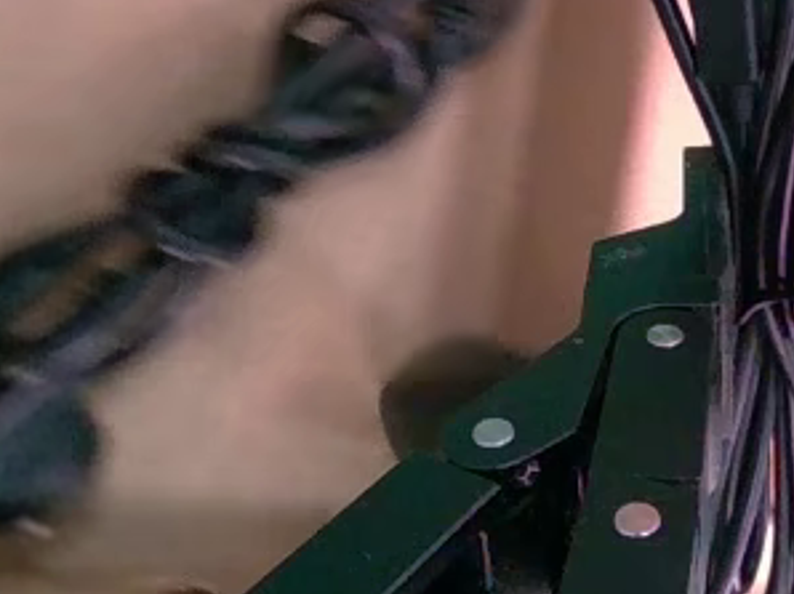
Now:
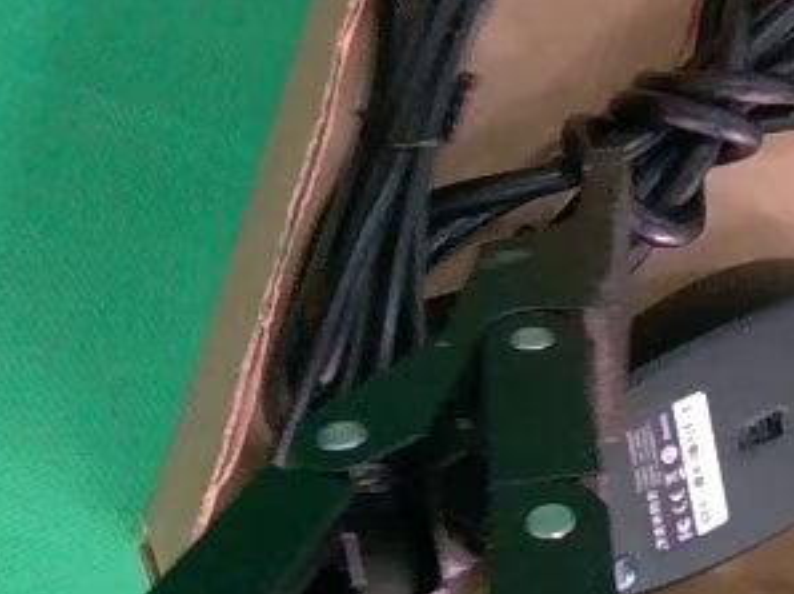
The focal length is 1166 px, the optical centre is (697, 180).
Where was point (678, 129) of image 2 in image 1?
[233, 170]
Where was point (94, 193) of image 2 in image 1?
out of view
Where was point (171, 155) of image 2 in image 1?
out of view
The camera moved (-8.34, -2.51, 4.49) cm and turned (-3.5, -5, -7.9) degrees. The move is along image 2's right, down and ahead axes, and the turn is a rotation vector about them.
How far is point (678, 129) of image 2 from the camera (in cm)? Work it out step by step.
Match in image 1: (233, 170)
Lens distortion: small
Without the rotation = (233, 170) rotated by (3.5, 5, 7.9) degrees = (356, 45)
Shift in x = 356 - 678 = -322 px
Pixels from centre = 356 - 697 = -341 px
Depth = (focal length × move right - pixels from centre × move ahead) / shift = (1166 × (-8.34) - (-341) × 4.49) / (-322) = (-9724.44 - (-1531.09)) / (-322) = -8193.35 / (-322) = 25.4 cm
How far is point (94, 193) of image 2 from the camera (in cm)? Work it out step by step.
Match in image 1: out of view, so can't triangulate
Estimated depth ≈ 21.2 cm
